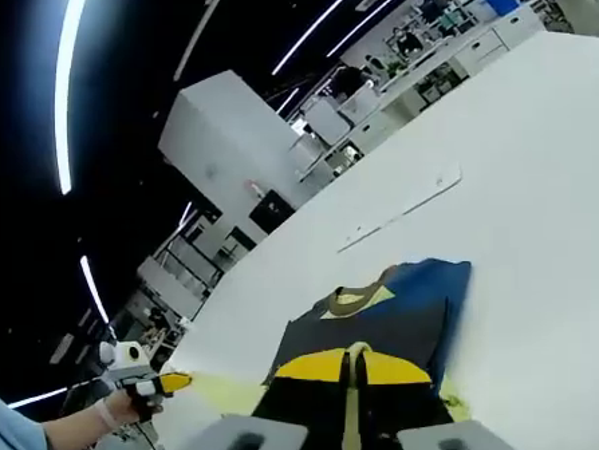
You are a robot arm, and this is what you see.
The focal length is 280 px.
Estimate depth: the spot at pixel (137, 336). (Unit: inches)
201.0
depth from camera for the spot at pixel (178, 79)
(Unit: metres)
2.893
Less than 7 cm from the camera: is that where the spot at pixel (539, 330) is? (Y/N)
N.
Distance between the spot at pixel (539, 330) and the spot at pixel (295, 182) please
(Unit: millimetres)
2838
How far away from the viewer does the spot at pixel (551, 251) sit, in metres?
0.171
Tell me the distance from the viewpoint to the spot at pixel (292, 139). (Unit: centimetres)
310.5
